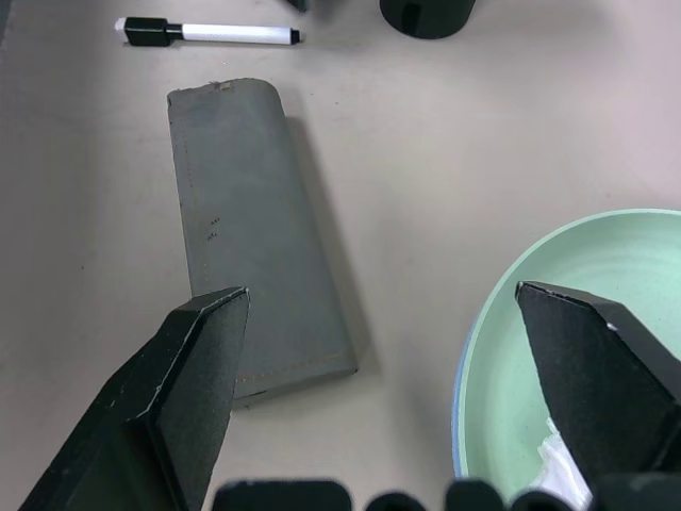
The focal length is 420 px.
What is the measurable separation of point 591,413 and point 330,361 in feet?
0.251

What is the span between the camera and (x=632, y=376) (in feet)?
0.206

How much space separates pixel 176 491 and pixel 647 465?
7.2 cm

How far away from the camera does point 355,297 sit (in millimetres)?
160

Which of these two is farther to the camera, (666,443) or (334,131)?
(334,131)

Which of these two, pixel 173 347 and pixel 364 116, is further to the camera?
pixel 364 116

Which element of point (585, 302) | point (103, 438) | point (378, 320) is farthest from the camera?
point (378, 320)

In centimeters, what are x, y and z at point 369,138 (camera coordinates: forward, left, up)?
(18.8, -1.6, 5.3)

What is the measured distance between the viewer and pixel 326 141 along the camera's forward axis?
18.6 cm

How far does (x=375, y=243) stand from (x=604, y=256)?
0.090 metres

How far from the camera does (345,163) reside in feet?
0.601

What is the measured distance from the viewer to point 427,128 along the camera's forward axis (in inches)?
7.58

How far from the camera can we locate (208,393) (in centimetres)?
7.3

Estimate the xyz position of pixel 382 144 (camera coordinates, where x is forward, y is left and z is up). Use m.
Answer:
(0.188, -0.021, 0.050)

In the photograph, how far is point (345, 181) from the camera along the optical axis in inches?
7.09

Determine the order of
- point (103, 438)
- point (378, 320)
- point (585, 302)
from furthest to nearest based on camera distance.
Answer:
point (378, 320), point (585, 302), point (103, 438)

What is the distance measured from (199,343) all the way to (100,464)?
0.022 m

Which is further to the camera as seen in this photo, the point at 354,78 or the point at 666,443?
the point at 354,78

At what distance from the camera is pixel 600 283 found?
16.3 cm

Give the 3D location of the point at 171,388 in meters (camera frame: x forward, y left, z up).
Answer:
(0.060, 0.023, -0.019)

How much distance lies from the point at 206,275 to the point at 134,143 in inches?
3.09

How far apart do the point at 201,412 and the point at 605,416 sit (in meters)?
0.067

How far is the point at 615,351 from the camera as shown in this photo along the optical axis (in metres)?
0.066
